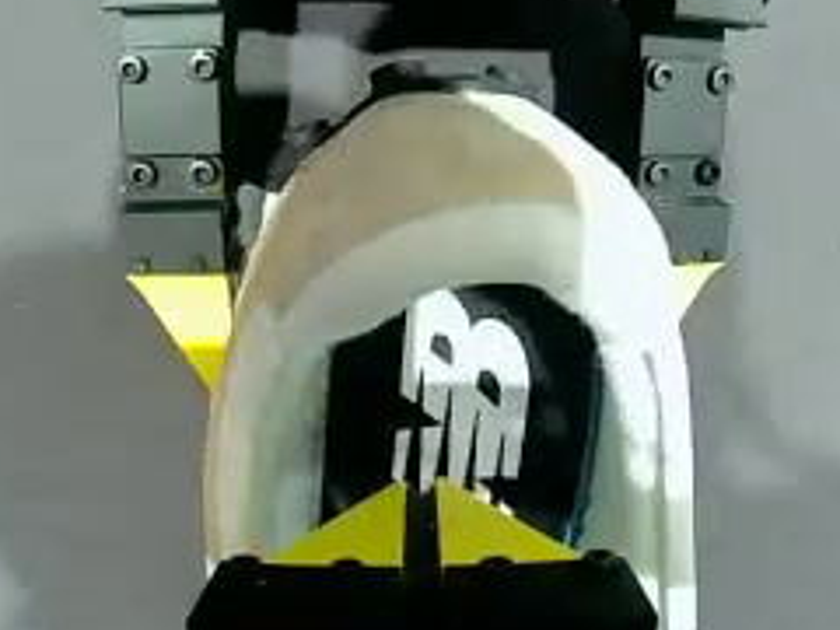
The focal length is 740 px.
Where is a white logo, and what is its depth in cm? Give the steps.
Position in the image: (463, 372)
Opposite edges: (402, 387), (528, 398)
Apparent size = √((528 - 402)² + (398 - 387)²) = 126 px
True size ≈ 2.6 cm
Depth = focal length · true size / apparent size = 740 · 2.6 / 126 = 15.3 cm
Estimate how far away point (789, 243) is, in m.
0.202
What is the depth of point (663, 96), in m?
0.146
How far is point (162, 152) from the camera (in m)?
0.135
